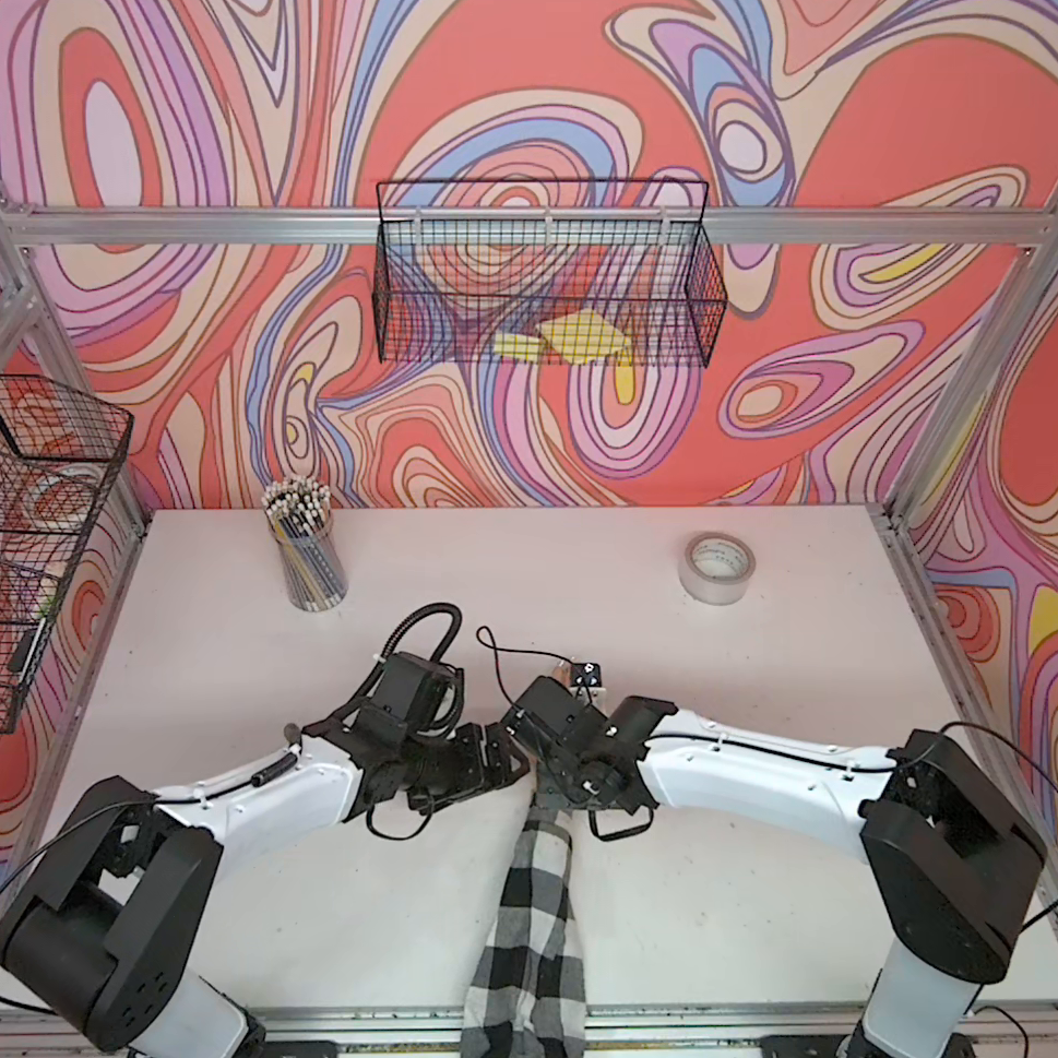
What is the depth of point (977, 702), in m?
1.072
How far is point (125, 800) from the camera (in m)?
0.478
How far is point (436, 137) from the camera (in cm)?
86.8
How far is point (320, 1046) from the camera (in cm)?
76.6
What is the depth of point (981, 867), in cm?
48.5
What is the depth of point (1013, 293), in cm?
97.2
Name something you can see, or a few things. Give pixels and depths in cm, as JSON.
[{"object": "yellow sticky notes", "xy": [582, 335], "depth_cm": 92.6}]
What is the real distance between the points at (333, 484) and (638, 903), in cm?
73.1
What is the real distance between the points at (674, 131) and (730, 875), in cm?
81.2
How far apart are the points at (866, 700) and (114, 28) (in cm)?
112.4
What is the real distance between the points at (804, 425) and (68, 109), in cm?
99.4
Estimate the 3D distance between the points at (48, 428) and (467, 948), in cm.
79.1
